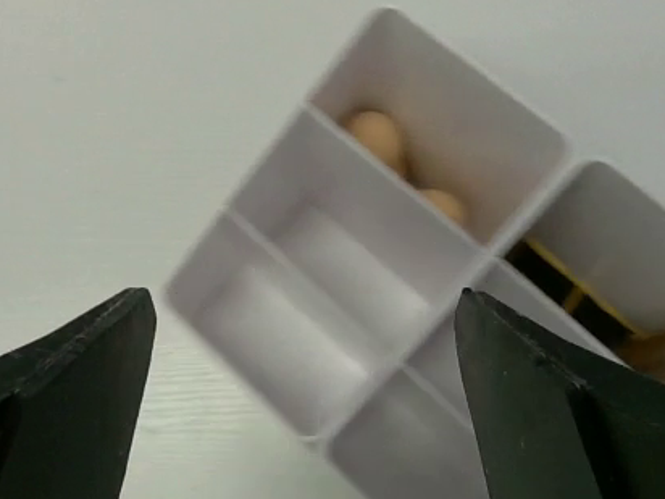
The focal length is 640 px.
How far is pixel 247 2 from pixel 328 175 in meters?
0.16

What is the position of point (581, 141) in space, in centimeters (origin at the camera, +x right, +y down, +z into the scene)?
(14.7, -6.4, 37.9)

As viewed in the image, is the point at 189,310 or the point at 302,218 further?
the point at 302,218

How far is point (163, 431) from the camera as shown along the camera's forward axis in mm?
329

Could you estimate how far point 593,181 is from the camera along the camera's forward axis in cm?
23.9

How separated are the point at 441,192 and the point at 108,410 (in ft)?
0.76

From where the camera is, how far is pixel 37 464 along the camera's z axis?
87 mm

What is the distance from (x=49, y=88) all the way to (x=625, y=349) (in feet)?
1.14

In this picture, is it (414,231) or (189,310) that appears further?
(189,310)

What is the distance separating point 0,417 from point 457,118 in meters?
0.23

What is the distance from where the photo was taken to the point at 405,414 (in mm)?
332

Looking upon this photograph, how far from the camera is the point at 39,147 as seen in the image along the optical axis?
365 millimetres

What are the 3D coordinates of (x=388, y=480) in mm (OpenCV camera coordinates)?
(27, 114, 324)

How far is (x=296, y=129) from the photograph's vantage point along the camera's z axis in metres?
0.26

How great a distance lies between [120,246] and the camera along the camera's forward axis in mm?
352

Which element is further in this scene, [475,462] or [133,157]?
[133,157]

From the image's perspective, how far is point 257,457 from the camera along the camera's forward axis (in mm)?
327

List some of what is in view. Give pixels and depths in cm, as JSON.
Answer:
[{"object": "sponges", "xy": [375, 136], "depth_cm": 30.3}, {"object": "lipstick", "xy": [565, 289], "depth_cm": 30.8}, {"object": "tray", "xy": [275, 314], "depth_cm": 34.3}]
